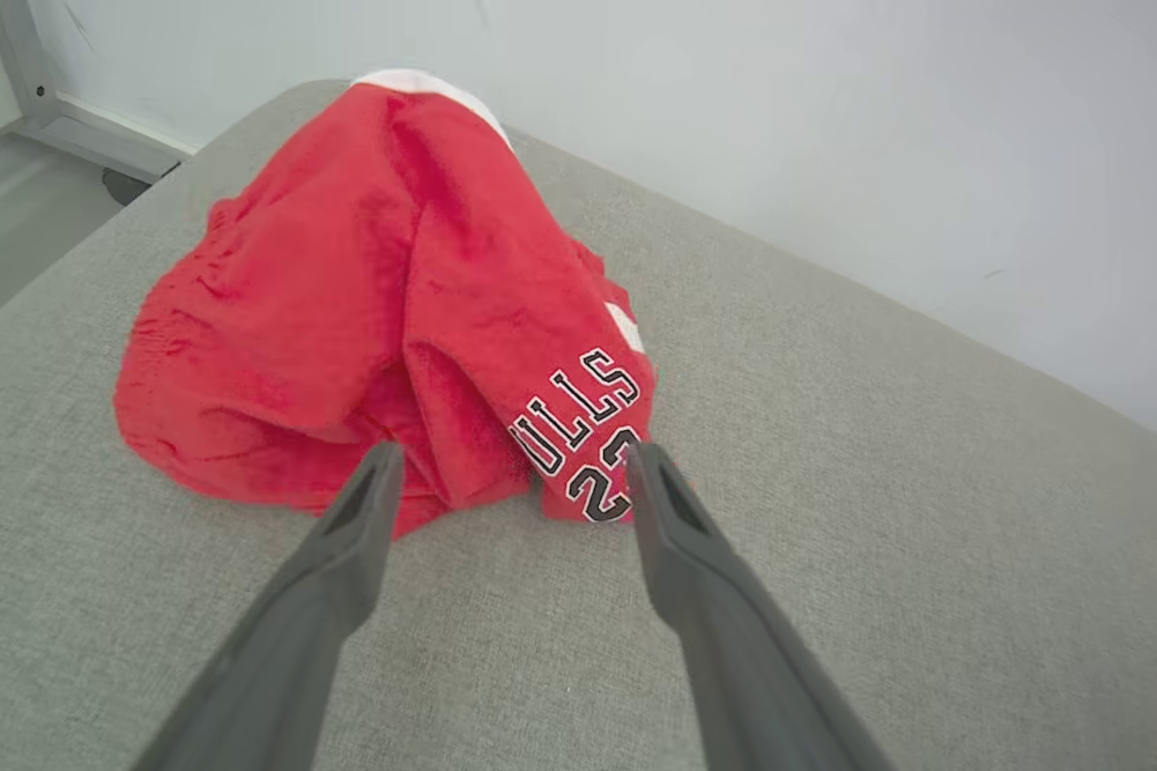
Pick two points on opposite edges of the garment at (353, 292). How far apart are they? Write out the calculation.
Physical size ≈ 16.3 cm
Edge pixels: (185, 255), (649, 357)
Size in pixels = √((649 - 185)² + (357 - 255)²) = 475 px
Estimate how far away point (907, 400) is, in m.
0.334
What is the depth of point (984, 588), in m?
0.266
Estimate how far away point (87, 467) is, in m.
0.207
